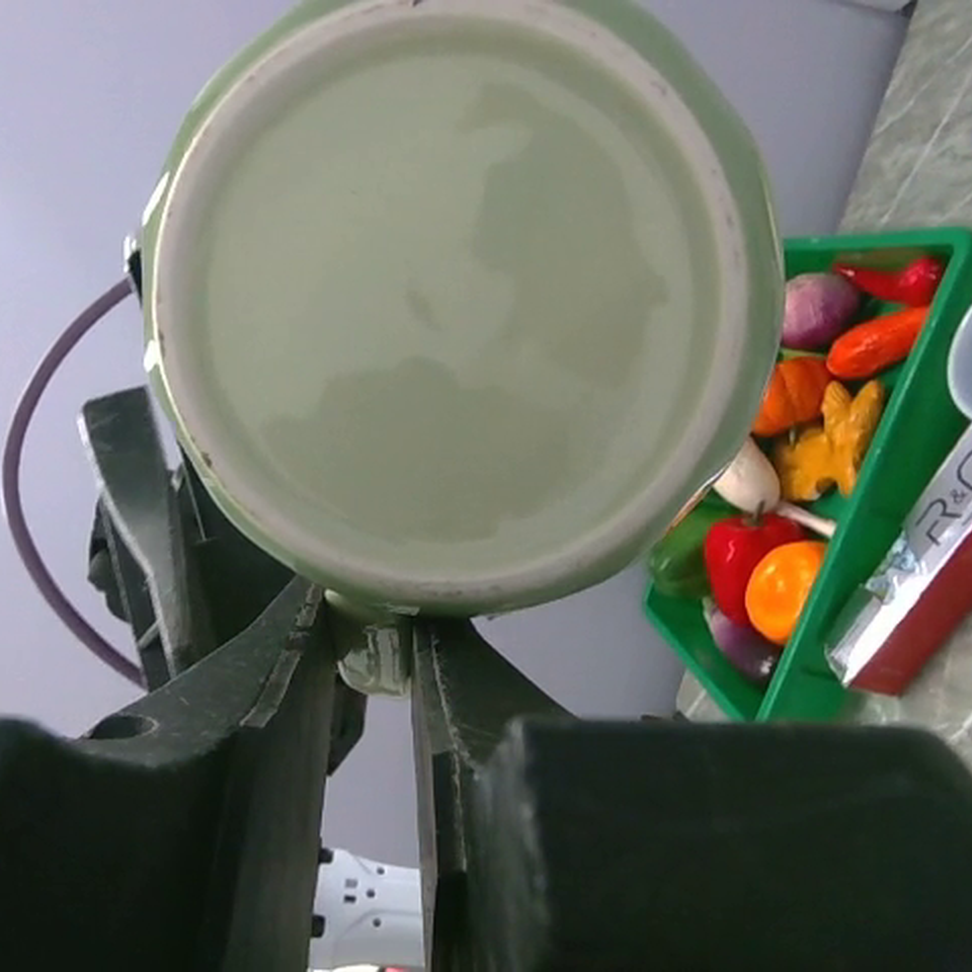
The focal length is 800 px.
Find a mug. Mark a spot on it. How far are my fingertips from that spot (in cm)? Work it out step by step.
Where the fingertips would meet: at (373, 580), depth ≈ 14.9 cm
Mug: at (464, 258), depth ≈ 9.6 cm
Ahead = object depth − fingertip depth = 9.6 − 14.9 = -5.3 cm
Right of the fingertips ≈ 1.3 cm
Down from the fingertips ≈ -4.5 cm
Straight-line distance = √(ahead² + right² + down²) = √((-5.3)² + 1.3² + (-4.5)²) = 7.1 cm
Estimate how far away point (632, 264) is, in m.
0.096
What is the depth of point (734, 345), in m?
0.097
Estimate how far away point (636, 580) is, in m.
0.820
